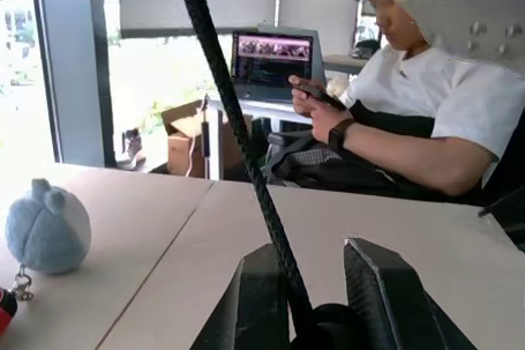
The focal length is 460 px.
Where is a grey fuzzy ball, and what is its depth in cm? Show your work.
Location: (46, 226)
Endpoints: (10, 209), (86, 252)
Size in pixels = √((86 − 10)² + (252 − 209)²) = 87 px
Real size ≈ 6.9 cm
Distance from the camera = focal length × real size ÷ size in pixels = 460 × 6.9 ÷ 87 = 36.5 cm
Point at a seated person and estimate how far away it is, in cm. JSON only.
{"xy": [414, 120], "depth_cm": 87.2}
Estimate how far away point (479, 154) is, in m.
0.796
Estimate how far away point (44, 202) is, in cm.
35.4
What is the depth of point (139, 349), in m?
0.323
